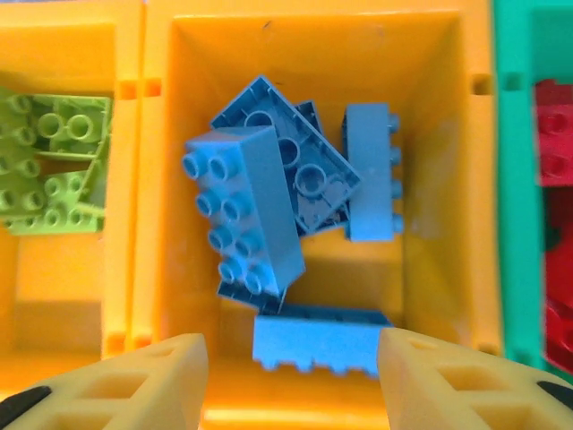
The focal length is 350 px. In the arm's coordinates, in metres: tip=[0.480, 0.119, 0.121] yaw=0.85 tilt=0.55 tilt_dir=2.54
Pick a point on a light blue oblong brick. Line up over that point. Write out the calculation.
Light blue oblong brick: pixel (317, 339)
Where the gripper would land: (303, 304)
Offset right in the image ≈ 0.006 m
Offset up in the image ≈ -0.013 m
Image right, in the arm's axes = (cos(yaw), sin(yaw)) = (cos(0.85), sin(0.85)) = (0.660, 0.751)
Image up, in the arm's axes = (-sin(yaw), cos(yaw)) = (-0.751, 0.660)
Move = offset right * image right + offset up * image up = 0.006 * (0.660, 0.751) + (-0.013) * (-0.751, 0.660) = (0.014, -0.004) m
Goal = tip + move = (0.480, 0.119) + (0.014, -0.004) = (0.494, 0.115) m
Length of the move = sqrt(0.014^2 + (-0.004)^2) = 0.015 m
Lined up already (within 0.02 m)? 0.015 < 0.02, so yes
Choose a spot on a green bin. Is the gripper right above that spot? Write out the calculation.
Green bin: pixel (505, 180)
Where the gripper would land: (303, 304)
Offset right in the image ≈ 0.068 m
Offset up in the image ≈ 0.047 m
Image right, in the arm's axes = (cos(yaw), sin(yaw)) = (cos(0.85), sin(0.85)) = (0.660, 0.751)
Image up, in the arm's axes = (-sin(yaw), cos(yaw)) = (-0.751, 0.660)
Move = offset right * image right + offset up * image up = 0.068 * (0.660, 0.751) + 0.047 * (-0.751, 0.660) = (0.010, 0.082) m
Goal = tip + move = (0.480, 0.119) + (0.010, 0.082) = (0.490, 0.201) m
Length of the move = sqrt(0.010^2 + 0.082^2) = 0.083 m
Lined up (within 0.02 m)? 0.083 >= 0.02, so no
